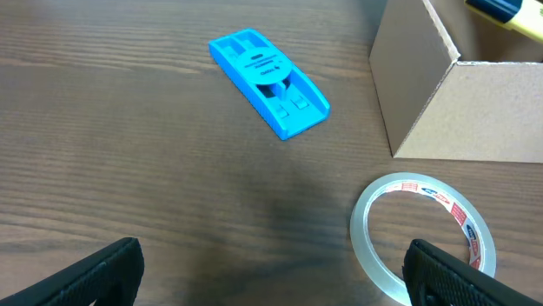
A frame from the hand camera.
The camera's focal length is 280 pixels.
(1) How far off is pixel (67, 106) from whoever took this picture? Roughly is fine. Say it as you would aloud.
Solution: twenty-seven centimetres
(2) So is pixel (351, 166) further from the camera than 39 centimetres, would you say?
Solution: no
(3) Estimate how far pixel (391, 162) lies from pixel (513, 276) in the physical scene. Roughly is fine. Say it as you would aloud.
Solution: eleven centimetres
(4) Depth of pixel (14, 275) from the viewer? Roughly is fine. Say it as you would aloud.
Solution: eighteen centimetres
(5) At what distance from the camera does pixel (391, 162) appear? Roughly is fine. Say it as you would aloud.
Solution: twenty-four centimetres
